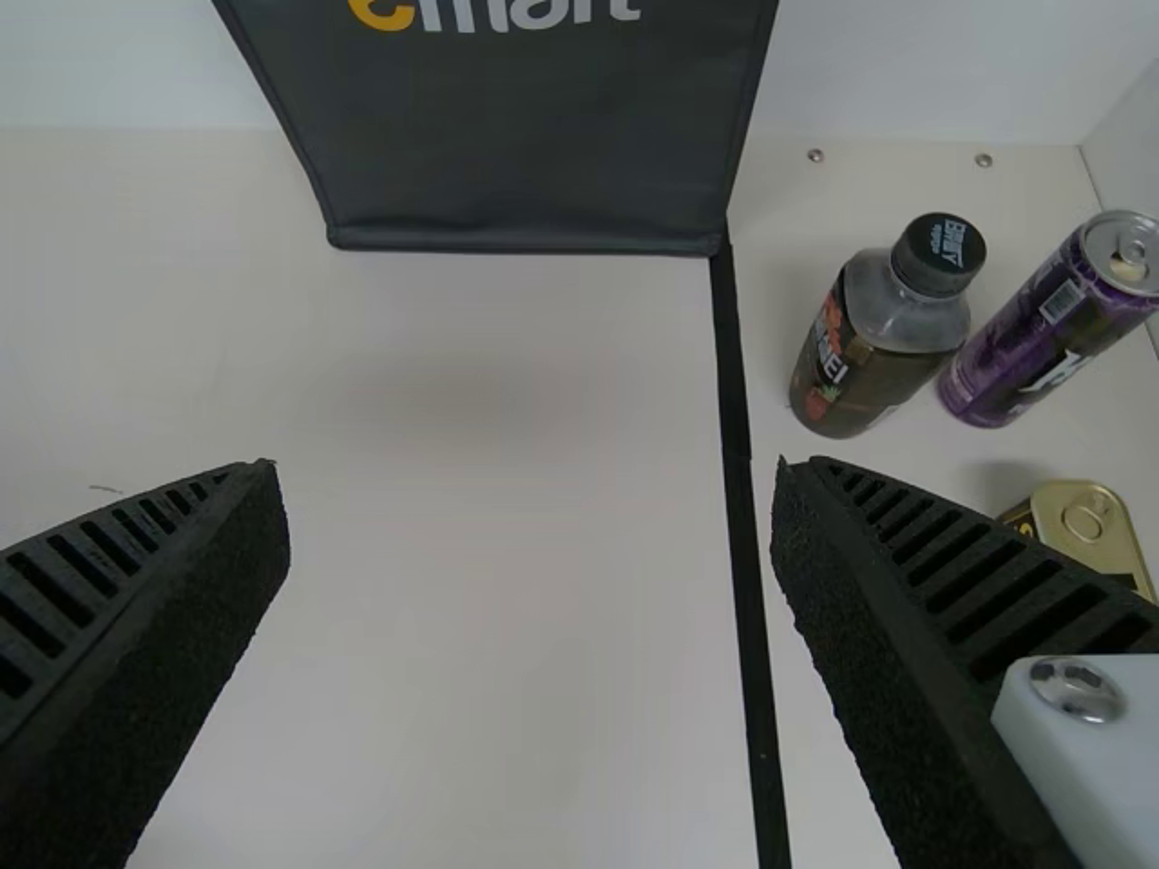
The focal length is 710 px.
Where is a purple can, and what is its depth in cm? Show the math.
Pixel: (1051, 326)
Edge pixels: (1026, 281), (1088, 361)
Size in pixels = √((1088 - 1026)² + (361 - 281)²) = 101 px
Physical size ≈ 5.7 cm
Depth = focal length · physical size / size in pixels = 710 · 5.7 / 101 = 40.1 cm
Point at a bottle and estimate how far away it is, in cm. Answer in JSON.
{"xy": [877, 326], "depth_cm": 37.3}
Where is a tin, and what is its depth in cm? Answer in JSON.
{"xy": [1083, 522], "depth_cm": 41.2}
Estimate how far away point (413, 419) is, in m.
0.48
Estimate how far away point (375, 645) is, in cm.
42.1
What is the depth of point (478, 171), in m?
0.48
